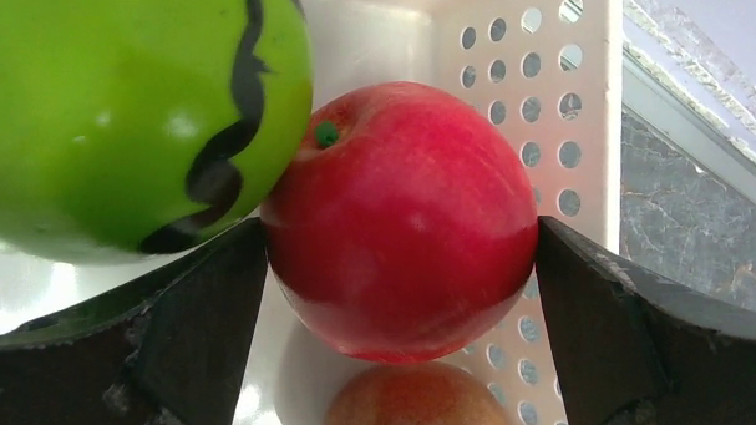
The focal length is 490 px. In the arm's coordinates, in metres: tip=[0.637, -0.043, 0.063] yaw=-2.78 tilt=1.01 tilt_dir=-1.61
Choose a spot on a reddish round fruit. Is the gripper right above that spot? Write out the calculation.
Reddish round fruit: at (427, 414)
Going straight down, the gripper lands at: (398, 227)
Offset right in the picture ≈ 0.007 m
Offset up in the picture ≈ -0.057 m
Picture right, in the arm's axes = (cos(yaw), sin(yaw)) = (cos(-2.78), sin(-2.78)) = (-0.935, -0.354)
Picture up, in the arm's axes = (-sin(yaw), cos(yaw)) = (0.354, -0.935)
Move = offset right × picture right + offset up × picture up = 0.007 × (-0.935, -0.354) + (-0.057) × (0.354, -0.935) = (-0.027, 0.051) m
Target = tip + move = (0.637, -0.043) + (-0.027, 0.051) = (0.610, 0.008) m
Distance to move = √((-0.027)² + 0.051²) = 0.058 m
Lined up (within 0.02 m)? 0.058 ≥ 0.02, so no
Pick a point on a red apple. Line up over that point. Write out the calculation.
Red apple: at (400, 216)
Going straight down, the gripper lands at: (398, 227)
Offset right in the picture ≈ -0.022 m
Offset up in the picture ≈ 0.007 m
Picture right, in the arm's axes = (cos(yaw), sin(yaw)) = (cos(-2.78), sin(-2.78)) = (-0.935, -0.354)
Picture up, in the arm's axes = (-sin(yaw), cos(yaw)) = (0.354, -0.935)
Move = offset right × picture right + offset up × picture up = -0.022 × (-0.935, -0.354) + 0.007 × (0.354, -0.935) = (0.023, 0.001) m
Target = tip + move = (0.637, -0.043) + (0.023, 0.001) = (0.660, -0.042) m
Distance to move = √(0.023² + 0.001²) = 0.023 m
Lined up before the move (within 0.02 m)? 0.023 ≥ 0.02, so no
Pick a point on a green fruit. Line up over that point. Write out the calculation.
Green fruit: at (156, 71)
Going straight down, the gripper lands at: (398, 227)
Offset right in the picture ≈ -0.070 m
Offset up in the picture ≈ 0.032 m
Picture right, in the arm's axes = (cos(yaw), sin(yaw)) = (cos(-2.78), sin(-2.78)) = (-0.935, -0.354)
Picture up, in the arm's axes = (-sin(yaw), cos(yaw)) = (0.354, -0.935)
Move = offset right × picture right + offset up × picture up = -0.070 × (-0.935, -0.354) + 0.032 × (0.354, -0.935) = (0.077, -0.005) m
Target = tip + move = (0.637, -0.043) + (0.077, -0.005) = (0.714, -0.048) m
Distance to move = √(0.077² + (-0.005)²) = 0.077 m
Lined up before the move (within 0.02 m)? 0.077 ≥ 0.02, so no
